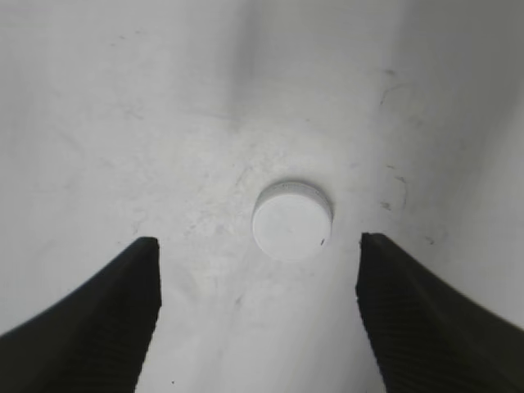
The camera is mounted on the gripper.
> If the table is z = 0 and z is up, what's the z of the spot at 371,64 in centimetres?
0.0 cm
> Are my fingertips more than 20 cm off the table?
no
